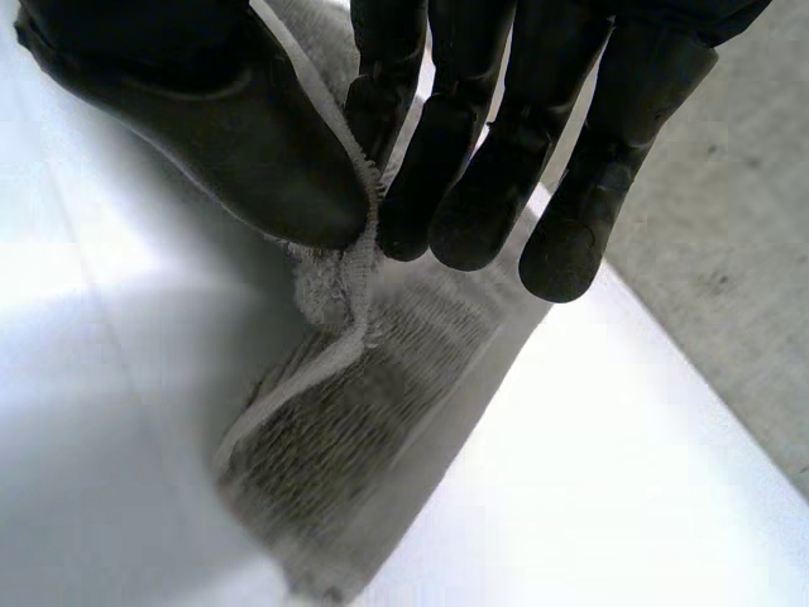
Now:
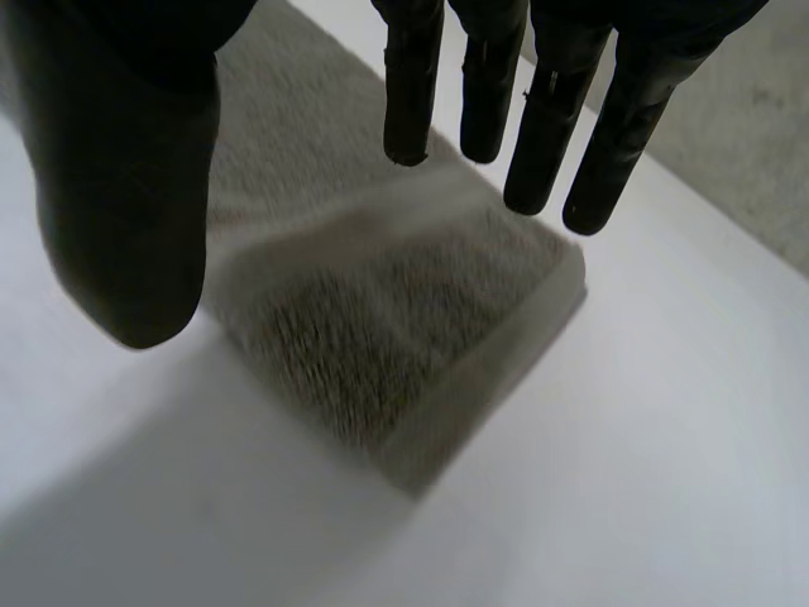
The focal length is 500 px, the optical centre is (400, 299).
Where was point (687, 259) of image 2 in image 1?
out of view
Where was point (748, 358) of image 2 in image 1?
out of view
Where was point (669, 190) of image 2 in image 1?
[790, 509]
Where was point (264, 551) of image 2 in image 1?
out of view
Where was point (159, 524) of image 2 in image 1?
out of view
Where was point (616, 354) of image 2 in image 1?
out of view
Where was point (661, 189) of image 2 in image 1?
[782, 505]
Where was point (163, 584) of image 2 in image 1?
out of view
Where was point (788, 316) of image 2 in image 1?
out of view
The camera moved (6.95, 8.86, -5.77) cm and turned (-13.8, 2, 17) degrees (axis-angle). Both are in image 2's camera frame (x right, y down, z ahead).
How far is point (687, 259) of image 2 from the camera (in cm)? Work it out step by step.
In image 1: out of view, so can't triangulate
Estimated depth: about 48.2 cm
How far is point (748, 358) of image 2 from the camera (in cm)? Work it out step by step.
In image 1: out of view, so can't triangulate
Estimated depth: about 44.2 cm
